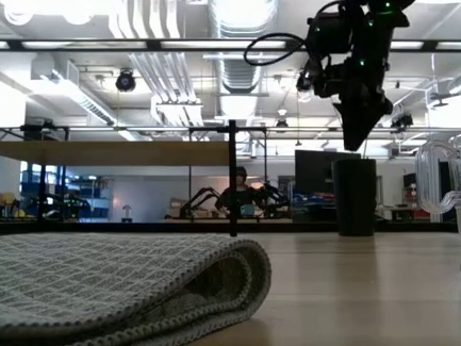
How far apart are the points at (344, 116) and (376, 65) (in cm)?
8.8
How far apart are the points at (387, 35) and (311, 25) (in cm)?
12.4
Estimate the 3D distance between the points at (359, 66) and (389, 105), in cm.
10.2
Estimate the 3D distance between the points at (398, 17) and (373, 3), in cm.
4.5
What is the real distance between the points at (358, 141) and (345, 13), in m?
0.205
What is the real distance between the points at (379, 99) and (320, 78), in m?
0.119
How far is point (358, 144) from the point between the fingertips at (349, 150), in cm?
1.9
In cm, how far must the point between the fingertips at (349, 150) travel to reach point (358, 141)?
2.3
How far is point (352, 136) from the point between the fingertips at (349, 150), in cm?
3.2
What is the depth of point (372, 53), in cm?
52.8
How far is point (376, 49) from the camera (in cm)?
52.7
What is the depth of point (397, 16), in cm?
51.4
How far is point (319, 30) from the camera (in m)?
0.572
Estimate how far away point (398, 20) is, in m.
0.517
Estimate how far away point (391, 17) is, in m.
0.519
